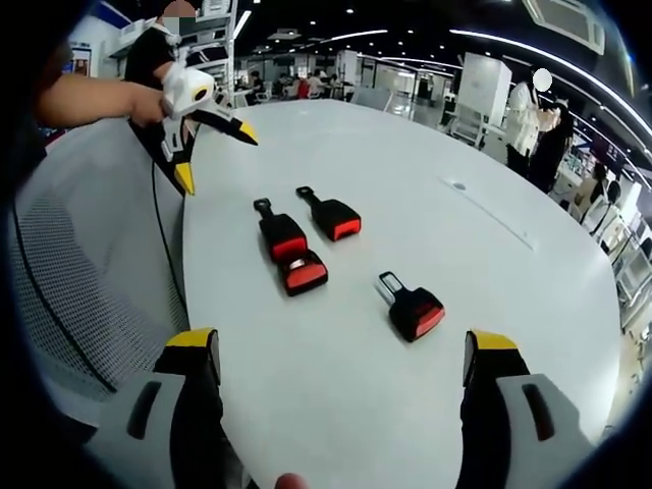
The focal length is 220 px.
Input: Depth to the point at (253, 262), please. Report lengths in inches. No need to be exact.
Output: The camera is 11 in from the point at (253, 262).
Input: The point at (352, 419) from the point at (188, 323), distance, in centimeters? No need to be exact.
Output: I get 20 cm.
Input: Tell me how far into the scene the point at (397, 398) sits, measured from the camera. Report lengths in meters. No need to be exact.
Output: Estimated at 0.16 m.
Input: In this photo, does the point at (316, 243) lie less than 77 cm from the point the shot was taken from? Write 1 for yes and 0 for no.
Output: 1
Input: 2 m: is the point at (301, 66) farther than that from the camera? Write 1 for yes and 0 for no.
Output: 1
